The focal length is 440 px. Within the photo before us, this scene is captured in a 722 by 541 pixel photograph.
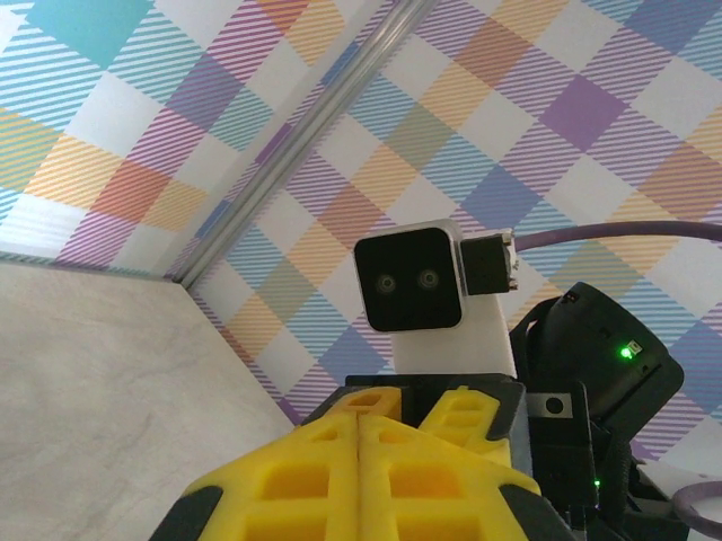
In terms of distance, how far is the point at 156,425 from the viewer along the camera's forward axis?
0.487 meters

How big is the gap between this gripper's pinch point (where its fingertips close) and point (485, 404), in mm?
57

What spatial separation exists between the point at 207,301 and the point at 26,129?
0.434 metres

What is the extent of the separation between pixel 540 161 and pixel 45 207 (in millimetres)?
688

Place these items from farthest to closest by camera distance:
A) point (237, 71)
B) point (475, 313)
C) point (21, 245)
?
point (237, 71) > point (21, 245) > point (475, 313)

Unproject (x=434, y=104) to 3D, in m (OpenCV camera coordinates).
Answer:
(0.134, -0.281, 0.738)

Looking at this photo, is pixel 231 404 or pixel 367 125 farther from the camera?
pixel 367 125

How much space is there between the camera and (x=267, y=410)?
0.670 meters

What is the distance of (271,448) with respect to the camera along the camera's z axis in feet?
0.242

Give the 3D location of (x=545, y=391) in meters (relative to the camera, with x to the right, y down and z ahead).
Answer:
(0.072, 0.045, 0.167)

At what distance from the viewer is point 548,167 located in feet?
2.198

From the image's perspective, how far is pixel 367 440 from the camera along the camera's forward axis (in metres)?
0.076

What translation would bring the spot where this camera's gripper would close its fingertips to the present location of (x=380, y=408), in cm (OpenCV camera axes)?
(0.8, 0.9, 5.0)

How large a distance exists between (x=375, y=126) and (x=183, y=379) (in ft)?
1.667

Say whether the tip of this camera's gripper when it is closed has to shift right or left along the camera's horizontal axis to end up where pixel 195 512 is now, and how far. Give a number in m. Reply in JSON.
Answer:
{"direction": "left", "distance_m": 0.021}

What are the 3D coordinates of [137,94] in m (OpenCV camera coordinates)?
(-0.264, -0.216, 0.533)

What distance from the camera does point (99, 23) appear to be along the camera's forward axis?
1.481 ft

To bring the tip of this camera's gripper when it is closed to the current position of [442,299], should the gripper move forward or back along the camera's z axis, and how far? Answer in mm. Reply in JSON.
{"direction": "forward", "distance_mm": 80}

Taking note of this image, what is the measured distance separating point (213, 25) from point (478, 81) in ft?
1.361

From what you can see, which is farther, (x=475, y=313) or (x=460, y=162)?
(x=460, y=162)

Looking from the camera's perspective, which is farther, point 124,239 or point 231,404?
point 124,239

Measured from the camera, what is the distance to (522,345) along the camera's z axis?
0.239m

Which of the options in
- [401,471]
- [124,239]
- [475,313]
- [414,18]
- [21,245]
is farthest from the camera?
[414,18]

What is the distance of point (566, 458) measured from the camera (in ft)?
0.506

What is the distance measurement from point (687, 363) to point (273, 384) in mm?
628

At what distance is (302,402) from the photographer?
759 mm

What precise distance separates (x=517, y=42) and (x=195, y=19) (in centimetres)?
49.0
